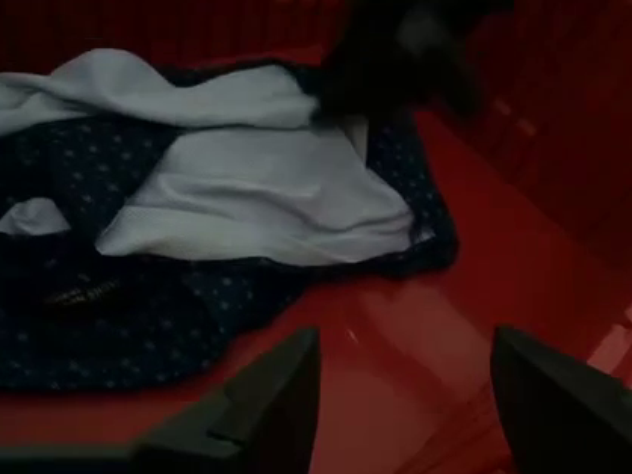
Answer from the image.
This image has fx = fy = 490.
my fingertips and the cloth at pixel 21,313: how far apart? 174 mm away.
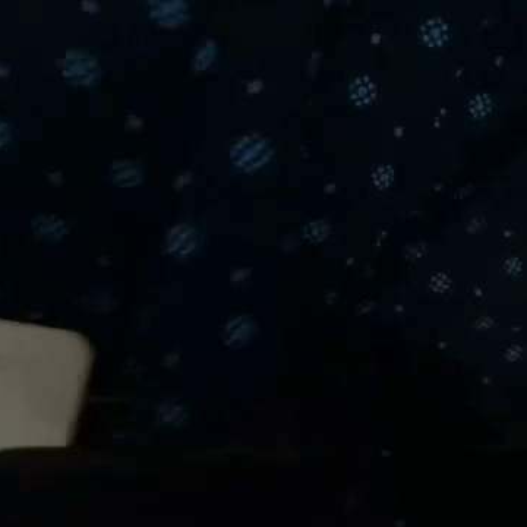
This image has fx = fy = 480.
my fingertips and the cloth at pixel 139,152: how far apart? 66 mm away.
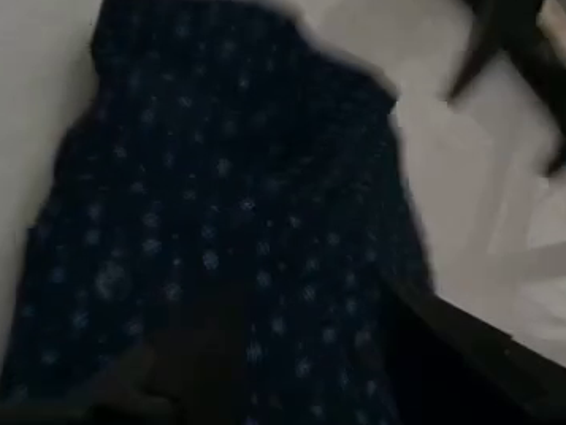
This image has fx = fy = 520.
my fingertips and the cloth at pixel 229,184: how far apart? 132 mm away.
